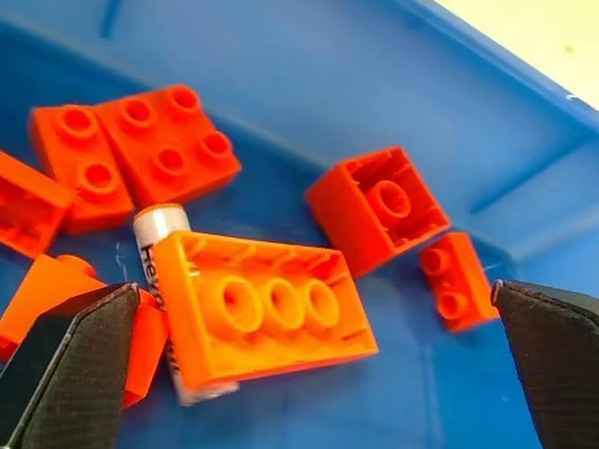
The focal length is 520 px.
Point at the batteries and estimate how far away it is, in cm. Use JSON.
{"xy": [163, 223], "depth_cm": 12.5}
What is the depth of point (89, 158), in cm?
12.7
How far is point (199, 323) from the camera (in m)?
0.106
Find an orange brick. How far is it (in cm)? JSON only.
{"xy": [263, 310], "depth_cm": 11.7}
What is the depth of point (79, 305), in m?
0.082
